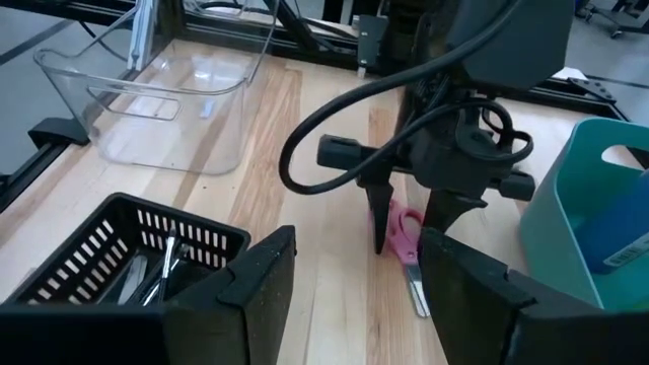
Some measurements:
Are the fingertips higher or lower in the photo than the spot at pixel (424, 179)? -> lower
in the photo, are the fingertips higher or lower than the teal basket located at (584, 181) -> lower
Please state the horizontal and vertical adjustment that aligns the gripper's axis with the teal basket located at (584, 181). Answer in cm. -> right by 25.7 centimeters and down by 6.0 centimeters
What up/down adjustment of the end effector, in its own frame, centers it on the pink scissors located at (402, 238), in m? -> down by 0.108 meters
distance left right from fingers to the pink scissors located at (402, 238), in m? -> right by 0.064 meters
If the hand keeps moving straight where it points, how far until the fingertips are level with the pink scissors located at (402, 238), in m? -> approx. 0.187 meters
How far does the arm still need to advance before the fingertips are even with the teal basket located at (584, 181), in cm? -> approx. 22.0 centimeters
